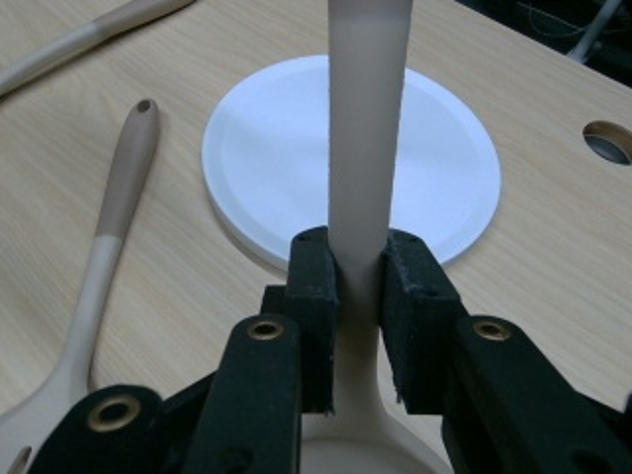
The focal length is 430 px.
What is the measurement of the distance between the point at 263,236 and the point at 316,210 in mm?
39

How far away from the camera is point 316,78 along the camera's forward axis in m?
0.340

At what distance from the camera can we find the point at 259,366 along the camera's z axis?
0.060 meters

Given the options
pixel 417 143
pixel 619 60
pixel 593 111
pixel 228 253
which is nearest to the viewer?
pixel 228 253

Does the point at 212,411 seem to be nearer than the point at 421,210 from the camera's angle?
Yes

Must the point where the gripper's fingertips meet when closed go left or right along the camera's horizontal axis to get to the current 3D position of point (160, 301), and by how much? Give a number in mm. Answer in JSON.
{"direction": "left", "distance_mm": 96}

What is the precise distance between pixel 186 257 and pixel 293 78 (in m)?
0.171

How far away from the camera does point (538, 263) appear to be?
27.6cm

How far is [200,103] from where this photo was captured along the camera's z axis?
0.330 metres

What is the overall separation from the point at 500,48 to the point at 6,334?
1.465ft

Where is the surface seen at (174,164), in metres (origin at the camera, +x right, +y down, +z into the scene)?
(-0.097, -0.050, 0.295)

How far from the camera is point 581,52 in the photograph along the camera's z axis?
56.42 inches

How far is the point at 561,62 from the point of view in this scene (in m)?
0.401

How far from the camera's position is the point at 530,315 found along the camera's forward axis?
25.6cm

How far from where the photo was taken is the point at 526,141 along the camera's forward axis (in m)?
0.337

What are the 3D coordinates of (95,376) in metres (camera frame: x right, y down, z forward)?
(-0.112, 0.071, 0.218)

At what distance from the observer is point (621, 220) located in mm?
302

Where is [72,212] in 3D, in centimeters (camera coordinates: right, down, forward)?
(-15.3, -1.5, 26.9)

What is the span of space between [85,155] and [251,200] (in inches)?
4.89

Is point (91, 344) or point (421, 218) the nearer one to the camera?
point (91, 344)

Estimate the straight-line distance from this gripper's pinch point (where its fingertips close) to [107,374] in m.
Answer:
0.169

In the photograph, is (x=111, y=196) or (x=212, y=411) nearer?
(x=212, y=411)

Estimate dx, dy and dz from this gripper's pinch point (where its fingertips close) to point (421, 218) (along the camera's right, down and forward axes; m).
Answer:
(0.059, -0.018, 0.163)

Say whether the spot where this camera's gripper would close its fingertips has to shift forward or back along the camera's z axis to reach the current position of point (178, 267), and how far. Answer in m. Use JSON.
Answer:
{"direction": "forward", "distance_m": 0.142}

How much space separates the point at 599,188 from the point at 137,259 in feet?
1.073

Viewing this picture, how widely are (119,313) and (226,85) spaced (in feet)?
0.653

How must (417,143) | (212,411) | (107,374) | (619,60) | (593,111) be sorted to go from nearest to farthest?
(212,411), (107,374), (417,143), (593,111), (619,60)
